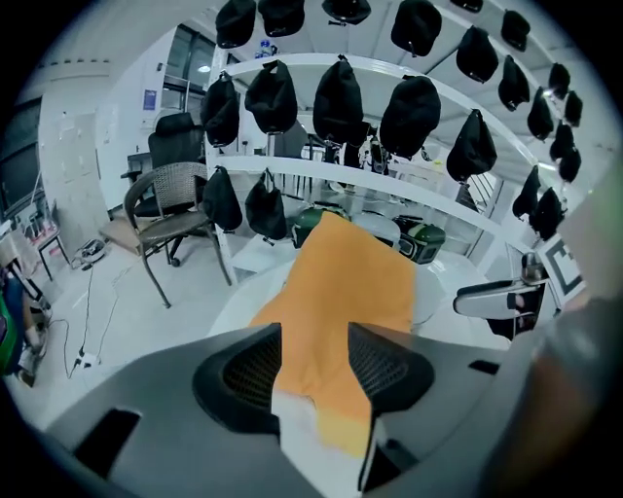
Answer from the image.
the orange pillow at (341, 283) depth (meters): 0.310
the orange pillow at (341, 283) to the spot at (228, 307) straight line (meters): 0.259
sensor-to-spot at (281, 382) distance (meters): 0.206
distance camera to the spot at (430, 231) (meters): 0.768
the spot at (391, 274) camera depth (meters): 0.375
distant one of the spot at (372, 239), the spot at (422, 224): spot at (422, 224)
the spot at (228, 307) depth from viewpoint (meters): 0.291
